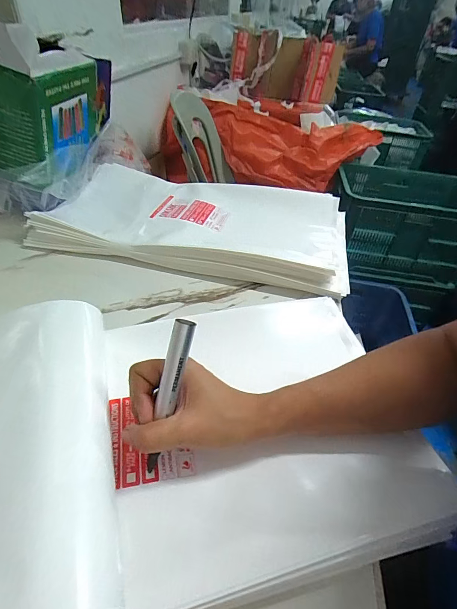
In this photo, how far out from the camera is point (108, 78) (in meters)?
0.625

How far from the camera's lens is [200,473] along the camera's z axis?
277 millimetres

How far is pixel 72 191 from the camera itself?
0.599 metres

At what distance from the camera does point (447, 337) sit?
11.67 inches

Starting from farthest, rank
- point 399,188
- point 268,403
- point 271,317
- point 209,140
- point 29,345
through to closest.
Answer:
1. point 399,188
2. point 209,140
3. point 271,317
4. point 29,345
5. point 268,403

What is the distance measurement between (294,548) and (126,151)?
2.359 ft

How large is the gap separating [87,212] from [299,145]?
38.19 inches

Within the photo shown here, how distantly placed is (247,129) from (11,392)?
124.9cm

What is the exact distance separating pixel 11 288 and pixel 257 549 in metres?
0.431

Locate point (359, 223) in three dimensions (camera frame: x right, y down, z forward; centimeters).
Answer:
(45.0, -27.8, 116.6)

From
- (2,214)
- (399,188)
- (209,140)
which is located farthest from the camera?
(399,188)

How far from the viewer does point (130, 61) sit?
1016 mm

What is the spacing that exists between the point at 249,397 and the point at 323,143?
124.7 centimetres

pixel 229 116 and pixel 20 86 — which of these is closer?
pixel 20 86

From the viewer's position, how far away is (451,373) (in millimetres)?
288

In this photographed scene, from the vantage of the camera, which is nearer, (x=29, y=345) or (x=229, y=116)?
(x=29, y=345)

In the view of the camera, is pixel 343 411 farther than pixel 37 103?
No

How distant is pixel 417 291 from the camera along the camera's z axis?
4.332 feet

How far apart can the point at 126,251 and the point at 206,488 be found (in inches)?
14.32

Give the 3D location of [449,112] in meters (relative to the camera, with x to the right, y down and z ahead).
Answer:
(1.370, -1.193, 2.100)

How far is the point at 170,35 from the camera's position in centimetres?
114.3

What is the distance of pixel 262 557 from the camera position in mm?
238

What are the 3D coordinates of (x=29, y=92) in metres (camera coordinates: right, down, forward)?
(-0.263, -0.280, 0.448)
